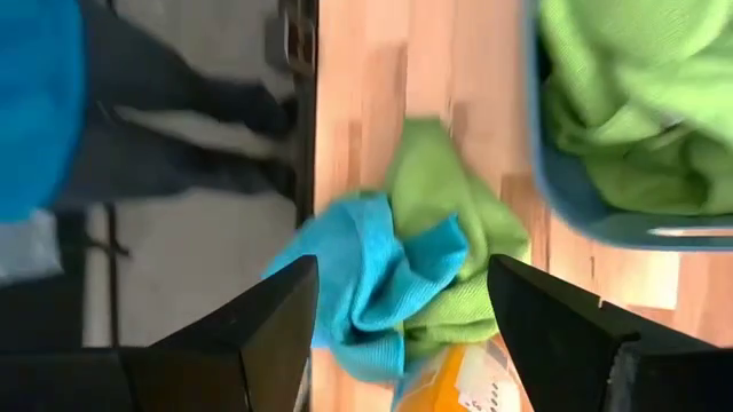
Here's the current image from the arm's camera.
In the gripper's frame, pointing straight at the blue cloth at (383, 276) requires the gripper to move down.
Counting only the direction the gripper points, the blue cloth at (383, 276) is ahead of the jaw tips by 13.1 cm.
